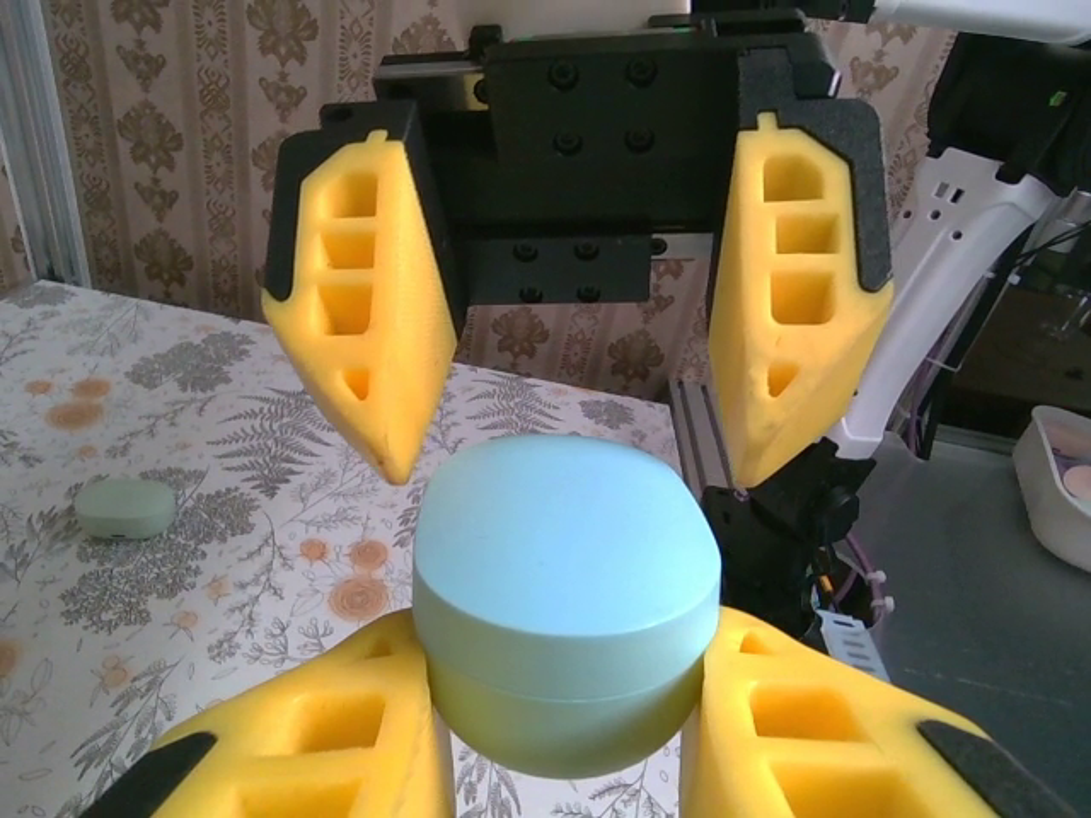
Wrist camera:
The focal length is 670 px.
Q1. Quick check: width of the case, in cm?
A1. 3.5

